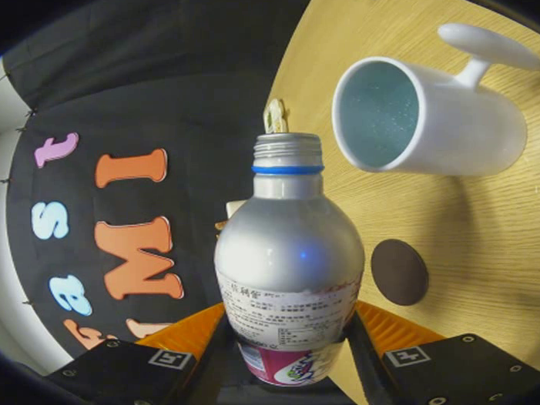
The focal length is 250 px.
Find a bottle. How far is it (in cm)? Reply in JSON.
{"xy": [289, 252], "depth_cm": 8.4}
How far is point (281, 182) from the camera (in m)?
0.091
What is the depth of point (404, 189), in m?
0.180
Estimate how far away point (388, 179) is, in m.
0.198
